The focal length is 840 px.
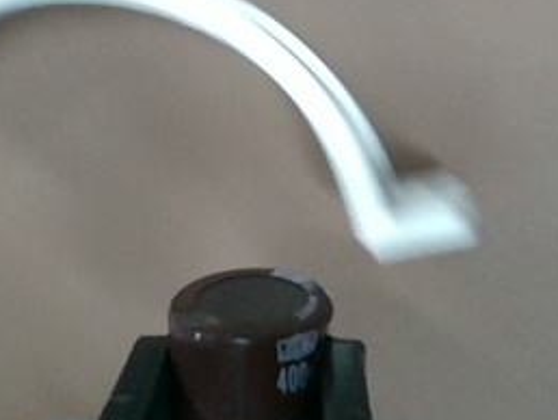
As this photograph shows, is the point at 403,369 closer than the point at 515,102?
No

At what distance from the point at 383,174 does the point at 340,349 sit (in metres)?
0.071

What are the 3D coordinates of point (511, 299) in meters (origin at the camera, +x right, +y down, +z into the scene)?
(0.065, 0.024, 0.236)

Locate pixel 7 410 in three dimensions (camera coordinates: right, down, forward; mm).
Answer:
(-81, 59, 262)

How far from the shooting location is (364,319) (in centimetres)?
24.2

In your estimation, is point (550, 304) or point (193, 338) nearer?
point (193, 338)

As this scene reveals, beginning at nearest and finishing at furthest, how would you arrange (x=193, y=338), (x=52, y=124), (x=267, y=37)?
(x=193, y=338) < (x=267, y=37) < (x=52, y=124)

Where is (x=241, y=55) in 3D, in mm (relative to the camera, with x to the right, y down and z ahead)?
(-10, -41, 221)

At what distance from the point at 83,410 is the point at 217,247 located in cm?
6.7

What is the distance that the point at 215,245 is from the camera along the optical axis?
23.9cm

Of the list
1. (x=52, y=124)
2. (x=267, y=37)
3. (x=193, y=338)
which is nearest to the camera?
(x=193, y=338)

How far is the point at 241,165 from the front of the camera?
0.230 m

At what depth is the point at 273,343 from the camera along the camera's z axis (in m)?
0.142

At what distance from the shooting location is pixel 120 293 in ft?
0.806

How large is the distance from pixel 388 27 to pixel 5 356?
147 millimetres

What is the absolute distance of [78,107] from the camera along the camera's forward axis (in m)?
0.229

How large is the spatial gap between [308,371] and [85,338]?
12.2cm

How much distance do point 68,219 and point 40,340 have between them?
0.039 m

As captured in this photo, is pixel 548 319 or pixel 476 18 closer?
pixel 476 18

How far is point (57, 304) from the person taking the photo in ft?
0.816

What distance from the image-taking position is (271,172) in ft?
0.756

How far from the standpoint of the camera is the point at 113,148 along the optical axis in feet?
0.762
